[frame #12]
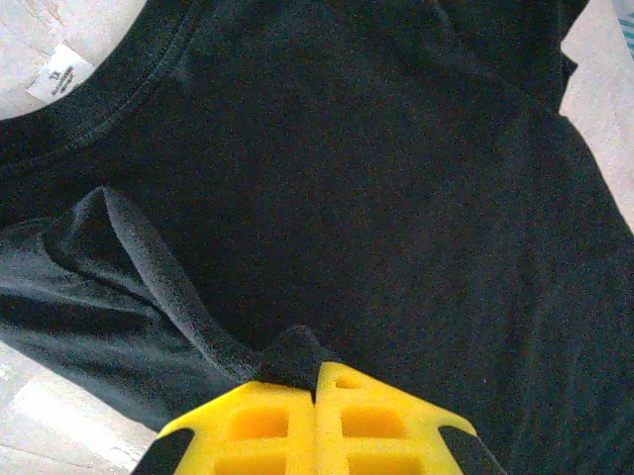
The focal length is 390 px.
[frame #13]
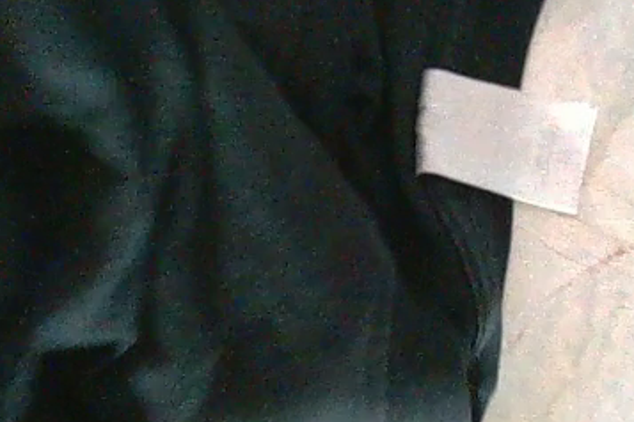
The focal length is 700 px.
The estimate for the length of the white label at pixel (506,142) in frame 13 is 4.7 cm.
